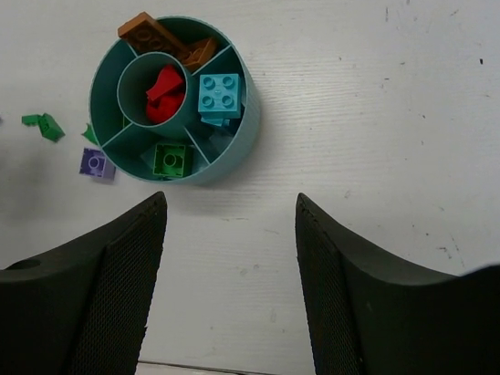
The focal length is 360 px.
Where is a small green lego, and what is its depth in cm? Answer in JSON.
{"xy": [172, 161], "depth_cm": 36.2}
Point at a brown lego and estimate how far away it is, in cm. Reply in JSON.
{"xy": [144, 33], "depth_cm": 31.9}
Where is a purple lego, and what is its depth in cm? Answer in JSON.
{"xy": [95, 165], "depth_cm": 40.6}
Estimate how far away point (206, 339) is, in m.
0.377
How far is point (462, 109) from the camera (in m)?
0.346
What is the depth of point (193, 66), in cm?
32.9
